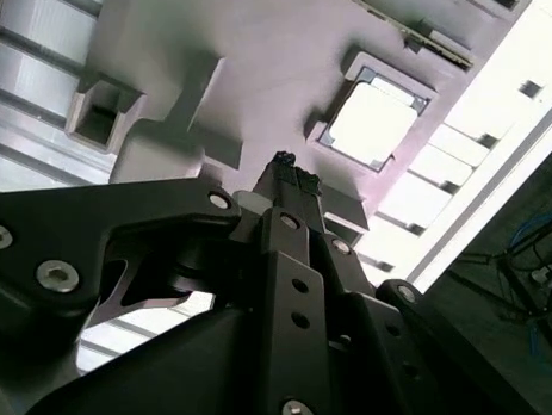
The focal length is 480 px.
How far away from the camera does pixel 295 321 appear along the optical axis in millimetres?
86

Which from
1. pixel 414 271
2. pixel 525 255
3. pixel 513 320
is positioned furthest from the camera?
pixel 513 320

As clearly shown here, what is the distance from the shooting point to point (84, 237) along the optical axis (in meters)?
0.081

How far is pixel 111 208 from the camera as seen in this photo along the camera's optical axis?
0.092 m

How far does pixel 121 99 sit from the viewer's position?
0.946 ft

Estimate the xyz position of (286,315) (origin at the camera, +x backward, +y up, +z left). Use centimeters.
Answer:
(-8.2, -1.9, -0.2)

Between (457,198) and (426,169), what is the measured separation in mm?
34

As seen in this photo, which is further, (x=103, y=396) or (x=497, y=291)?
(x=497, y=291)

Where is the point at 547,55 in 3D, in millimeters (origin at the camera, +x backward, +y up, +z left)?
(-296, 92, -165)

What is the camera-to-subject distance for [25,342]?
0.068 meters

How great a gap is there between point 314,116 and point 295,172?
15.2cm

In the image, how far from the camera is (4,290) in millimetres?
65

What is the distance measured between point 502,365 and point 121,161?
176.4 centimetres

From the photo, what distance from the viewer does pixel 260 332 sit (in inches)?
3.05

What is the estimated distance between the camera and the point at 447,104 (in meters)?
0.304

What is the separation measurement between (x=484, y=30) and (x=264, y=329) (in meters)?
0.268

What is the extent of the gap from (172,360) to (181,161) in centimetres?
11.0

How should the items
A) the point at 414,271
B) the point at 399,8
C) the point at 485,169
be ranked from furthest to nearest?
1. the point at 414,271
2. the point at 485,169
3. the point at 399,8

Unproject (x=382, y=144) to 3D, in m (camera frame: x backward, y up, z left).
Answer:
(-0.301, 0.039, -0.066)

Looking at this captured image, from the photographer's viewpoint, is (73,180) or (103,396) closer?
(103,396)

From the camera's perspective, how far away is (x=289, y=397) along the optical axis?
0.215 feet

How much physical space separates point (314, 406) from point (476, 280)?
4.735 feet

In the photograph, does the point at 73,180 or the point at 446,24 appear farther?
the point at 73,180
